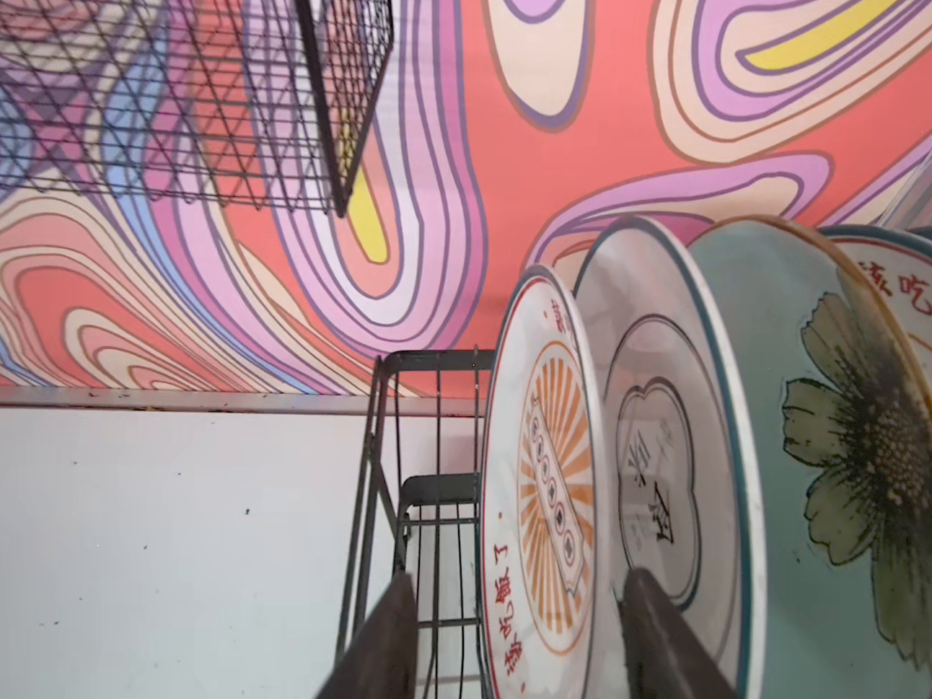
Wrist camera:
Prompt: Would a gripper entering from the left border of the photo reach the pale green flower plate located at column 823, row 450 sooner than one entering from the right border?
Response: no

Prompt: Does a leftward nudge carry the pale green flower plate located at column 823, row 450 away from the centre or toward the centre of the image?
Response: toward the centre

